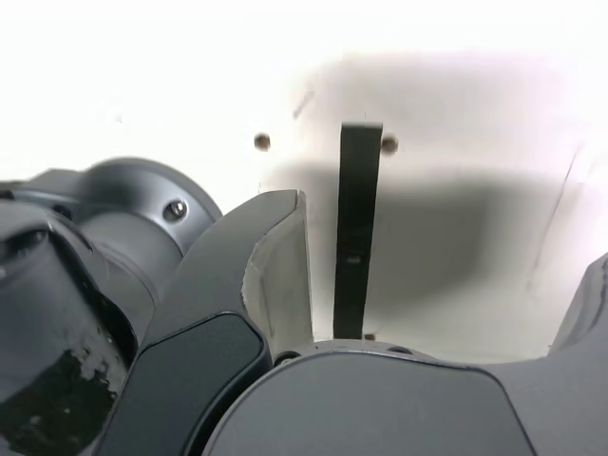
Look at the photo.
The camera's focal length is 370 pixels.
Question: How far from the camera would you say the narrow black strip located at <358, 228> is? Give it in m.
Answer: 0.211 meters

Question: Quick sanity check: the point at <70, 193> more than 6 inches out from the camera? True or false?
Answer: true

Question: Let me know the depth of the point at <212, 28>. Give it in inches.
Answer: 6.6 inches

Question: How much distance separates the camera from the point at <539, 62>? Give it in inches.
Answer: 6.2 inches

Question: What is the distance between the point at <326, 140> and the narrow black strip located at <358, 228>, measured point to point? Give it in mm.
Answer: 54 millimeters

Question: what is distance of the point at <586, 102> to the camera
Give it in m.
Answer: 0.163 meters

